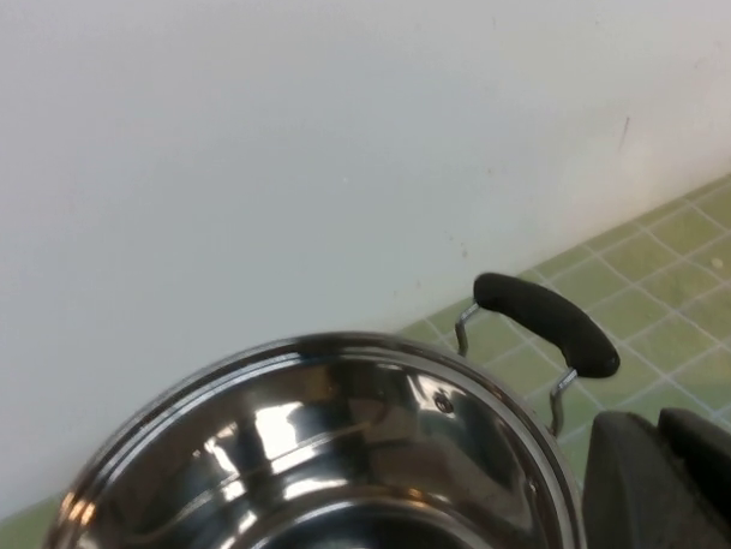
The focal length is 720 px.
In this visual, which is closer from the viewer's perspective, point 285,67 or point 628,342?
point 285,67

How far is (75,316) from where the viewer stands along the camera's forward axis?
39.9 centimetres

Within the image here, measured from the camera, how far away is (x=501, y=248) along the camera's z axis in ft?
1.693

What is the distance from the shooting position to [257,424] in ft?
1.338

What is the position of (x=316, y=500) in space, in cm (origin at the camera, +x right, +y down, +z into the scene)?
(-2.8, 13.1, 41.9)

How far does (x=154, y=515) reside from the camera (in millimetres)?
380

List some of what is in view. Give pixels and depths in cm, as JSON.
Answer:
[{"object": "pot", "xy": [317, 463], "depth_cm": 42.0}]

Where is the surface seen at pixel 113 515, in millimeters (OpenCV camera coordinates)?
(-125, 120, 360)

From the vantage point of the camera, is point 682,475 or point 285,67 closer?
point 682,475

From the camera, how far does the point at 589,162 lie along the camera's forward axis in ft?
1.660

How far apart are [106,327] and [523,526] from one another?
0.248 metres

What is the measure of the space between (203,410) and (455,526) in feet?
0.484

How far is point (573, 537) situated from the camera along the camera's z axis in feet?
0.947

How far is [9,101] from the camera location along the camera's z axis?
32.2 centimetres

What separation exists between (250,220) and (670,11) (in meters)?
0.294

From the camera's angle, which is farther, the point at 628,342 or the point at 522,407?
the point at 628,342

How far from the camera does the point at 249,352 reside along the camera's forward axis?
0.382m

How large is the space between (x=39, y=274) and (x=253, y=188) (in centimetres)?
11.9
